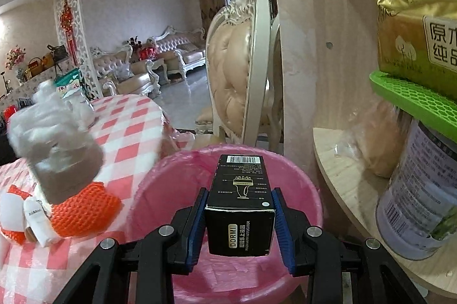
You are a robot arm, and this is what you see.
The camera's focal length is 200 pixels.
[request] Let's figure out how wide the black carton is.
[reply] 1.4 inches
